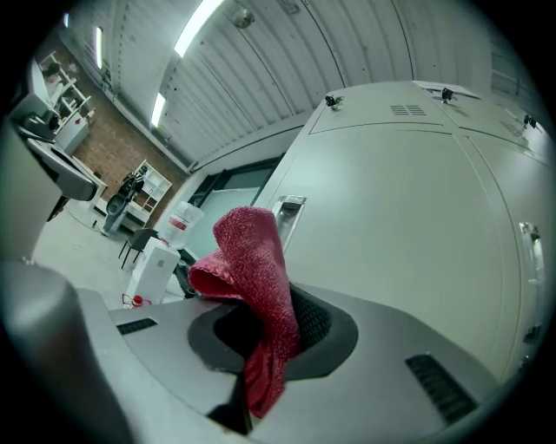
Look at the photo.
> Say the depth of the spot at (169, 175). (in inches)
Around 132.1 inches
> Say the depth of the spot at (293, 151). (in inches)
Around 9.4 inches
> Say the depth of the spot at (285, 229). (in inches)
Around 5.7 inches
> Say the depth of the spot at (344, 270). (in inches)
Around 3.7 inches
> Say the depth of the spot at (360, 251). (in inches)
Around 3.7 inches
